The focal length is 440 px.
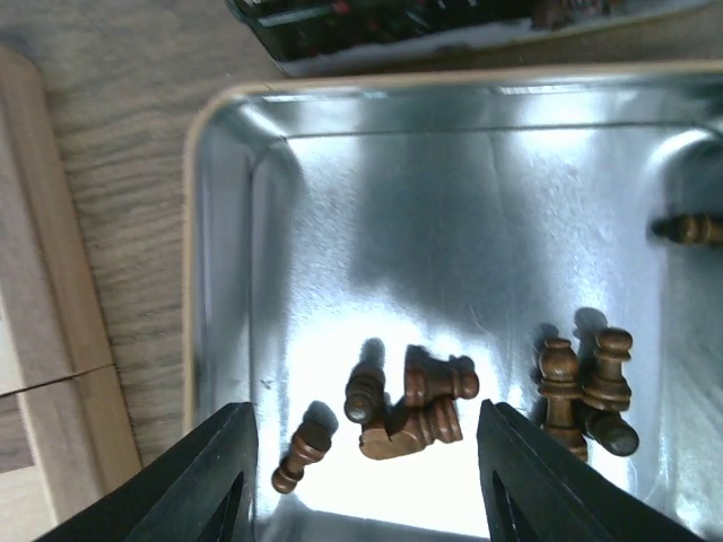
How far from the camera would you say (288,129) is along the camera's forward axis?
6.55 inches

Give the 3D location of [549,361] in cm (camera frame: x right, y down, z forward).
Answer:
(6.7, 3.2, 15.5)

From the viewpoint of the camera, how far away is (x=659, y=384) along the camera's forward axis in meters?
0.161

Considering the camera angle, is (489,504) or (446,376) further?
(446,376)

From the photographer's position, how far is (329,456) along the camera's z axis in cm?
17.8

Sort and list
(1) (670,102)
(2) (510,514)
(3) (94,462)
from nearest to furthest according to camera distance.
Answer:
(2) (510,514) < (1) (670,102) < (3) (94,462)

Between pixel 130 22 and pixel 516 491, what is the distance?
0.227 metres

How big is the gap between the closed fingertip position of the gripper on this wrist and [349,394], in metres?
0.068

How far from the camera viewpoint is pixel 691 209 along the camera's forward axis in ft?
0.520

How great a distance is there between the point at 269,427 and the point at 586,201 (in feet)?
0.501

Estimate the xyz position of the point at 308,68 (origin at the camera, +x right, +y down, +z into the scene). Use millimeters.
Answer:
(-20, -79, 172)

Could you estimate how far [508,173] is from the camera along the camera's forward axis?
6.57 inches

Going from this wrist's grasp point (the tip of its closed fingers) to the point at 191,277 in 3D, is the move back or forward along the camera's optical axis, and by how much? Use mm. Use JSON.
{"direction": "forward", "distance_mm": 33}

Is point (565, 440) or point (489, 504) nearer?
point (489, 504)

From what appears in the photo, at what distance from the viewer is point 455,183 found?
0.170m

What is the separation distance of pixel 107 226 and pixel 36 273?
34mm

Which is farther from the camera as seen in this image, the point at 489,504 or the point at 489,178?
the point at 489,178

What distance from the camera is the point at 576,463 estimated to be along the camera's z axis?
6.4cm

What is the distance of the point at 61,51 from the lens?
0.643 feet

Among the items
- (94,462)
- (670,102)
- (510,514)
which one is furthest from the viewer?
(94,462)

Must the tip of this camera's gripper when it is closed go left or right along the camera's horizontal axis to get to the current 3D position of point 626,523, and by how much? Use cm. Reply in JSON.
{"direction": "right", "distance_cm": 2.9}

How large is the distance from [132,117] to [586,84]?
0.178 meters

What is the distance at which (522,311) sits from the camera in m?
0.167

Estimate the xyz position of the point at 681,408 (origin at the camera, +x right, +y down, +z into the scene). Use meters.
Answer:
(0.118, 0.050, 0.160)

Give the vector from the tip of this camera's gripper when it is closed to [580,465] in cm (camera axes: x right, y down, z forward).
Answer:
(3.1, -0.6, -3.2)

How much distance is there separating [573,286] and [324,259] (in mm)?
96

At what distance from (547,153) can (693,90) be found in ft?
0.156
